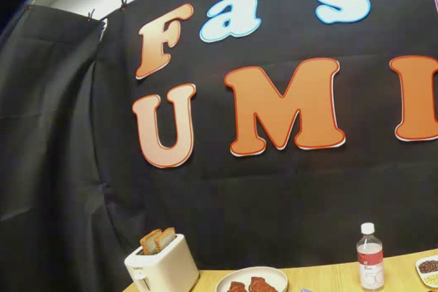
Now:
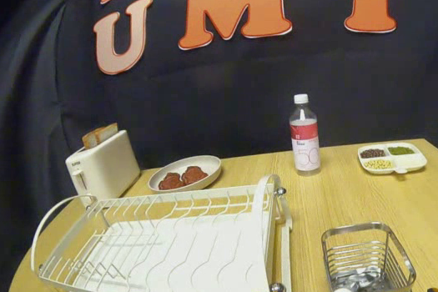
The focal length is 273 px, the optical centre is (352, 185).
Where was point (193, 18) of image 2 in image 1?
[242, 120]
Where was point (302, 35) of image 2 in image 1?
[355, 146]
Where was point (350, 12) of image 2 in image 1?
[400, 119]
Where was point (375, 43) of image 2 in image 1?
[424, 150]
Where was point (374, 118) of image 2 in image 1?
[427, 225]
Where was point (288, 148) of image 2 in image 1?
[349, 261]
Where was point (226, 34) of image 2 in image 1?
[279, 143]
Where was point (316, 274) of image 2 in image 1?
out of view
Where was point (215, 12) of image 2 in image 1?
[266, 115]
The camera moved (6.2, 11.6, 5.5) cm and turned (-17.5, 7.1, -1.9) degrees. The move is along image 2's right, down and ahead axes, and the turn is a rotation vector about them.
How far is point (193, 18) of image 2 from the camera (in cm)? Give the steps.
Match in image 1: (242, 120)
Lens distortion: too large to triangulate
Estimated depth ≈ 53.4 cm
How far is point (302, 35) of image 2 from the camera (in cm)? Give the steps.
Match in image 1: (355, 146)
Lens distortion: too large to triangulate
Estimated depth ≈ 62.6 cm
